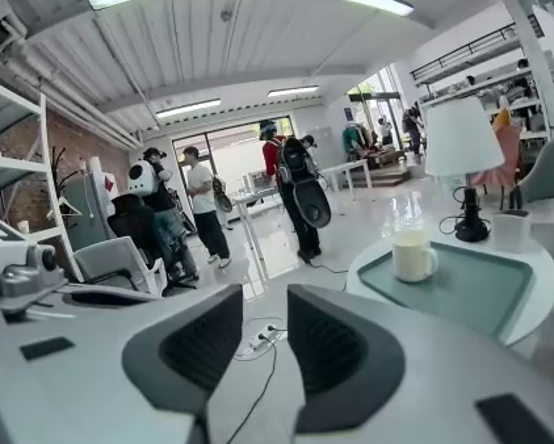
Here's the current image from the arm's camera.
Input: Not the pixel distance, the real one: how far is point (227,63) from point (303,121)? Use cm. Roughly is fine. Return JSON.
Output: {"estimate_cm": 228}
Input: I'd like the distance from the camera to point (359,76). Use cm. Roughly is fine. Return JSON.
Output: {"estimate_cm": 370}
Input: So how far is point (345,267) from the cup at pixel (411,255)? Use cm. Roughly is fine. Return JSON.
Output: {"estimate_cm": 148}
